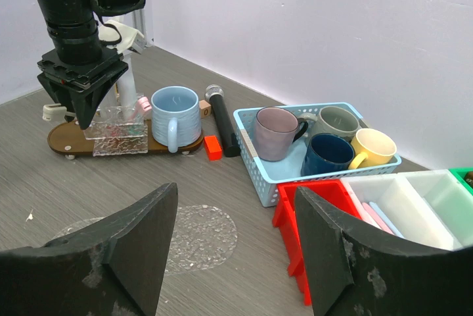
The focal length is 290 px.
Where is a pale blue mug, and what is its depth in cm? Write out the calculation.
Pixel: (175, 101)
Edge pixels: (172, 86), (178, 147)
Span in the image = √((178 − 172)² + (147 − 86)²) = 61 px
Actual span ≈ 12.7 cm
Depth = focal length × actual span / span in the image = 290 × 12.7 / 61 = 60.4 cm
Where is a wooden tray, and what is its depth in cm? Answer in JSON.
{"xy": [68, 143], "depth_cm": 55.0}
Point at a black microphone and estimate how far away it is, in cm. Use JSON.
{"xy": [213, 95], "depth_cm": 70.9}
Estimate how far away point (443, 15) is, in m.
0.54
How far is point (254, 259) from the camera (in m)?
0.46
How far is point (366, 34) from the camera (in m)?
0.62
